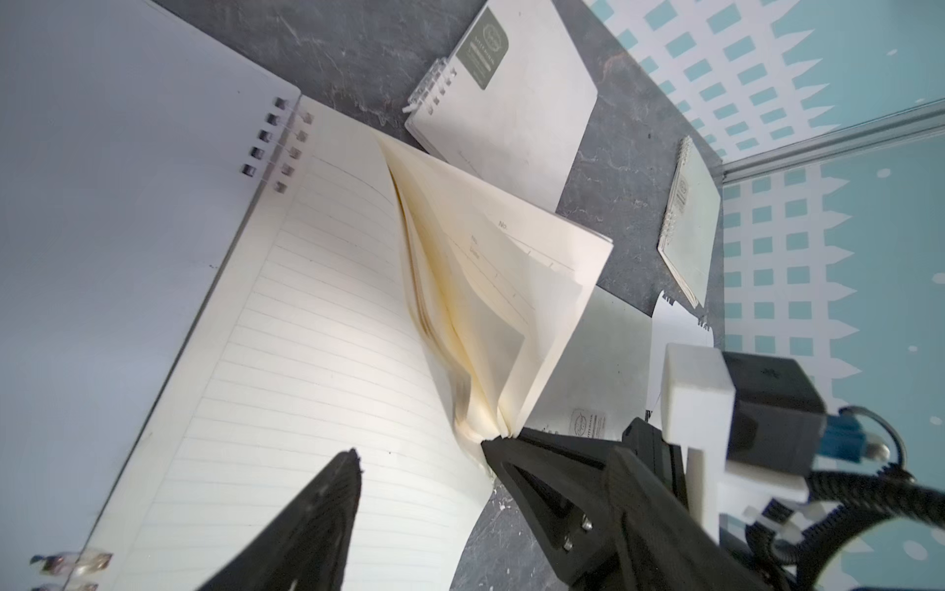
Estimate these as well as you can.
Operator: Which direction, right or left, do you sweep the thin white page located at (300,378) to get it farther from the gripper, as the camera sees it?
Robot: Left.
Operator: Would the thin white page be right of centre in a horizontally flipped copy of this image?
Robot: Yes.
